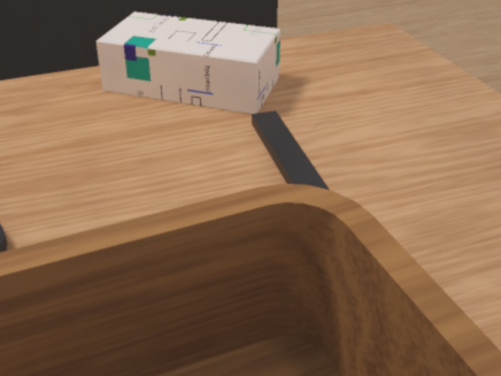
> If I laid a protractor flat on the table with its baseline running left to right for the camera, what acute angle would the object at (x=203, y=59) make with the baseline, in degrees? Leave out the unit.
17
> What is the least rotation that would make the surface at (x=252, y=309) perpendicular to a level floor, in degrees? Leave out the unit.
0
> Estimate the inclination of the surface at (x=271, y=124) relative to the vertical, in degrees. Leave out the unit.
90
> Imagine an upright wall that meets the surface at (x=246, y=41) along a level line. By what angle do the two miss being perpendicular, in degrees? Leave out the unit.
0
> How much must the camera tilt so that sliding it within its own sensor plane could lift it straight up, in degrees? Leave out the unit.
37
